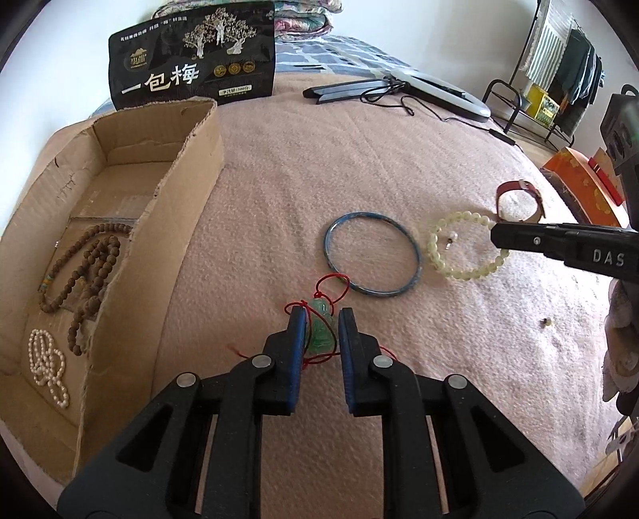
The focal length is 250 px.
The extra depth of the small pearl earring at pixel (450, 240) over the green jade pendant at pixel (320, 333) is 2.2 inches.
Seen from the camera, the open cardboard box at pixel (175, 207) lies at a depth of 4.6 inches.
A straight line from the green jade pendant at pixel (320, 333) to the surface at (307, 388) would be 1.2 inches long.
In this image, the depth of the surface at (134, 366) is roughly 3.2 inches.
The estimated distance from the small pearl earring at pixel (450, 240) to the open cardboard box at pixel (175, 207) is 7.6 inches.
